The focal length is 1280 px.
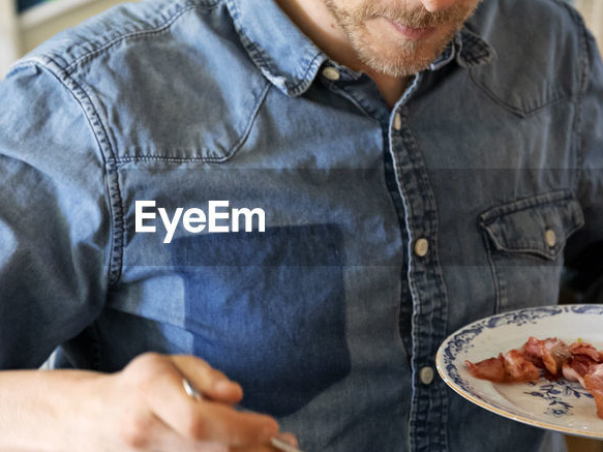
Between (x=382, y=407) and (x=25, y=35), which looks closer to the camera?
(x=382, y=407)

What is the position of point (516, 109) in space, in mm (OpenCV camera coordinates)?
(200, -108, 1184)

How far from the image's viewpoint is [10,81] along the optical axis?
1.03 m

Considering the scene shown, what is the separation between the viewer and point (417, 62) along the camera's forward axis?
102 cm

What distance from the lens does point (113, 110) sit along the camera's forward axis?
1020 millimetres

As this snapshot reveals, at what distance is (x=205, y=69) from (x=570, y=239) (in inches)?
16.7

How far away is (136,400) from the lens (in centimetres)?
73

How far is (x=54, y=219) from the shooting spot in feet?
3.25

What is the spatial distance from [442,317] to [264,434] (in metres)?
0.38

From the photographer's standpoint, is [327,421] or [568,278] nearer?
[327,421]

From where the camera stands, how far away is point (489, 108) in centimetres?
117

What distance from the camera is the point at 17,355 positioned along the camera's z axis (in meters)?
1.01

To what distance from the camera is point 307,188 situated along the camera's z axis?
1.05m

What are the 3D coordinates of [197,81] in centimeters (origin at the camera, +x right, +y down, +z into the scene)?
(-9, -12, 107)

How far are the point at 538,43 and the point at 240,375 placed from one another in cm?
45

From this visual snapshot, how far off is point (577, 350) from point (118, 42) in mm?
448

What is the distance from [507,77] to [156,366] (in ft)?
1.90

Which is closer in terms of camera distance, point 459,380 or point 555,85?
point 459,380

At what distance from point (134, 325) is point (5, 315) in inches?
4.7

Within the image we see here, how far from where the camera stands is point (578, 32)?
128 cm

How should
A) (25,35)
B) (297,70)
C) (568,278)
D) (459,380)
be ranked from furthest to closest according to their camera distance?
1. (25,35)
2. (568,278)
3. (297,70)
4. (459,380)

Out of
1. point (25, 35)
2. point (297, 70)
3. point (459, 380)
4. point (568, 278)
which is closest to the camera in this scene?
point (459, 380)

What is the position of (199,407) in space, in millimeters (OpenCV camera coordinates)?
(-57, 101, 711)
